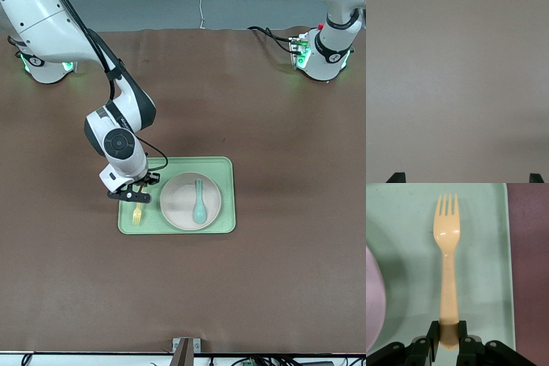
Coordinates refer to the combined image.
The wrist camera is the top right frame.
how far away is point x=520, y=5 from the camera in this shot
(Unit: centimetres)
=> 59.7 centimetres.
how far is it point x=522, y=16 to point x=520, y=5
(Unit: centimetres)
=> 3.1 centimetres.
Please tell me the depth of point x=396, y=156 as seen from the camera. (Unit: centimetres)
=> 62.3 centimetres.
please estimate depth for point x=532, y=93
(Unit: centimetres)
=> 58.8 centimetres.
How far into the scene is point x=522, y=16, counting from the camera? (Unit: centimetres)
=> 59.6 centimetres.
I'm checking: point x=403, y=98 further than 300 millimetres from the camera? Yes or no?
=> Yes.
